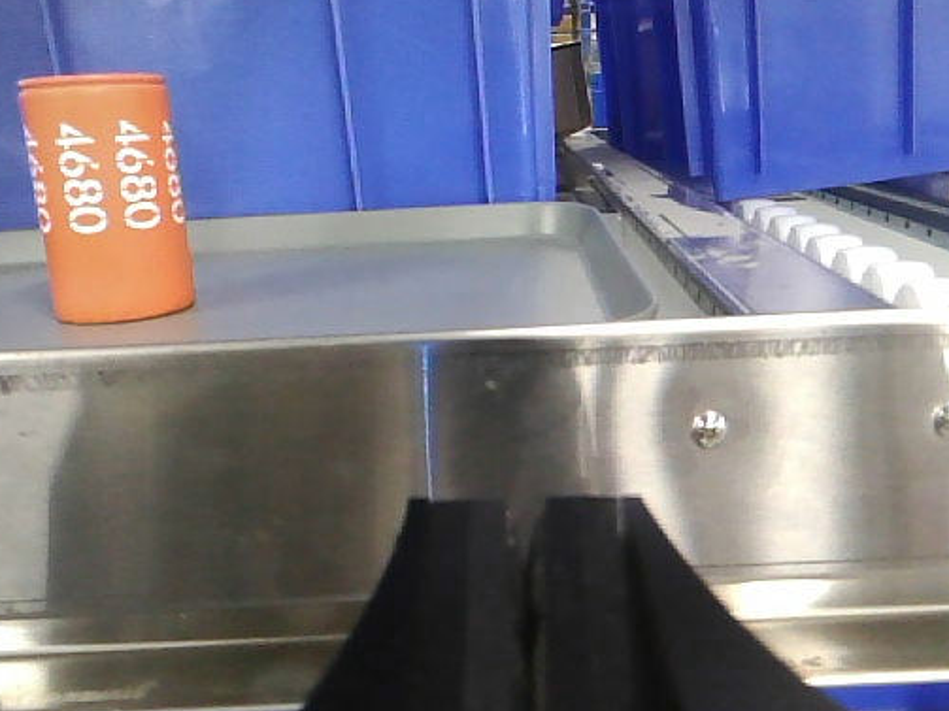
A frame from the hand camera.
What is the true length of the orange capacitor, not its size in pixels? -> 8 cm
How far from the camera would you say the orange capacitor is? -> 32 cm
